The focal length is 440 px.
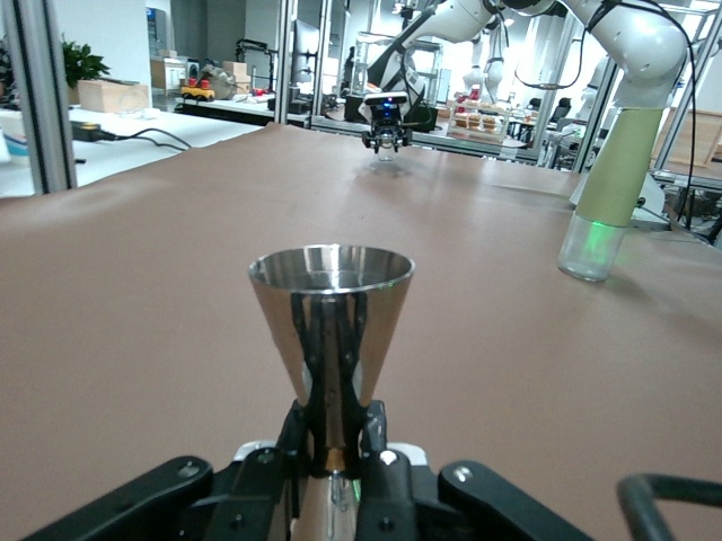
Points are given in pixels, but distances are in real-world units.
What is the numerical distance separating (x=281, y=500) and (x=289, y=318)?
4.6 centimetres

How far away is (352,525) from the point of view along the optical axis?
0.127 meters

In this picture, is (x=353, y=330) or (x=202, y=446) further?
(x=202, y=446)

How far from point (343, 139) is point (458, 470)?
5.244 ft

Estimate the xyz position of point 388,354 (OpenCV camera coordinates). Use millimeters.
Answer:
(21, 70, 386)

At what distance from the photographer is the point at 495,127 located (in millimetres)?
2481

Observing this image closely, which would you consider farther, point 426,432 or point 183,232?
point 183,232

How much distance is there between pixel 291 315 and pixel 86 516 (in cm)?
6.2

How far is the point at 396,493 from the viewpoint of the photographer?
0.327ft

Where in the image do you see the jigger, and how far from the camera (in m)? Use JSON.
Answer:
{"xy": [332, 327], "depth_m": 0.105}

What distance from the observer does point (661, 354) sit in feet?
1.481

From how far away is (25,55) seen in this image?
524 mm

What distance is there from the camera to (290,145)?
1.320m

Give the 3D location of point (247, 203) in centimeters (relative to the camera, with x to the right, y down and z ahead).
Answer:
(-19.6, -12.1, 73.3)

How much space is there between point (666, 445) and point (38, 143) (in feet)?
2.491

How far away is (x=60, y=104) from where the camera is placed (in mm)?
567

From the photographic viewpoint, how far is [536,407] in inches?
13.63

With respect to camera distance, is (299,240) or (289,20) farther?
(289,20)
